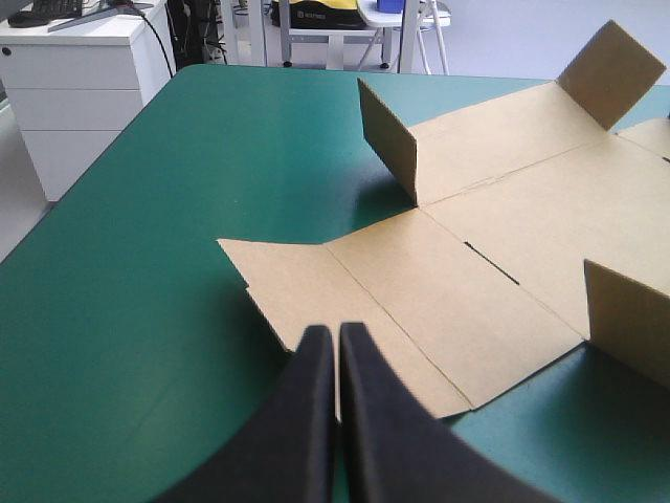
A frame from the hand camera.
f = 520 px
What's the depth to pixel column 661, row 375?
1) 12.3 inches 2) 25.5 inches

1)

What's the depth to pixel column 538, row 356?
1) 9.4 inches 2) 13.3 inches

2)

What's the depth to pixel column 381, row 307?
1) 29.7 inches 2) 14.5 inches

2)

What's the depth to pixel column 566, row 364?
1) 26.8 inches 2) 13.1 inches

2)

